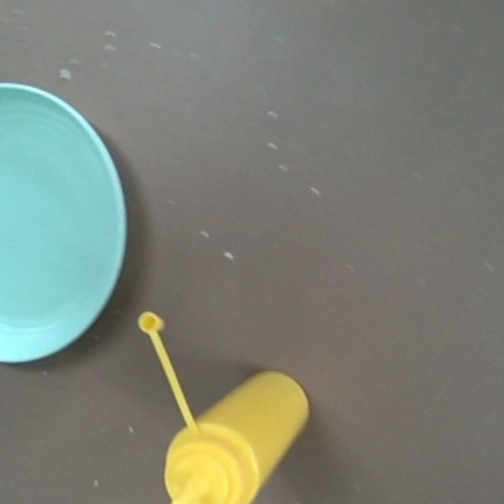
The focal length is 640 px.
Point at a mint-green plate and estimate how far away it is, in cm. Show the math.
Location: (7, 196)
Edge pixels: (8, 83), (8, 360)
Size in the image = 360 − 83 = 277 px
Physical size ≈ 19.7 cm
Distance = focal length × physical size ÷ size in the image = 640 × 19.7 ÷ 277 = 45.5 cm
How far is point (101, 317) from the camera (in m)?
0.47
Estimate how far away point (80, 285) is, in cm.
46.2
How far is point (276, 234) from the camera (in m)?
0.42
